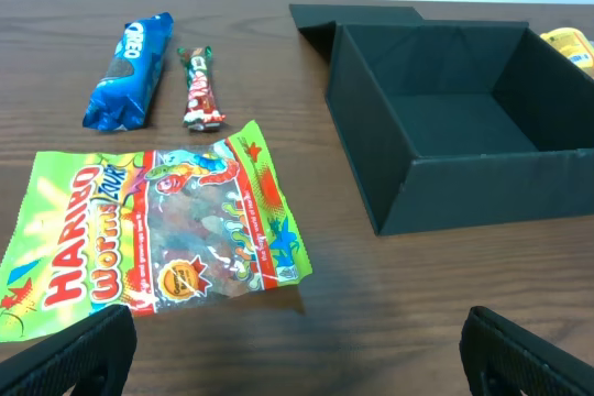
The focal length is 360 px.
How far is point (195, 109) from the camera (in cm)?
30.7
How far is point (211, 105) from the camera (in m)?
0.313
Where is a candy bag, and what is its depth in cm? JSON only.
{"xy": [156, 232], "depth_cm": 23.0}
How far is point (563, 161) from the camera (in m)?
0.226
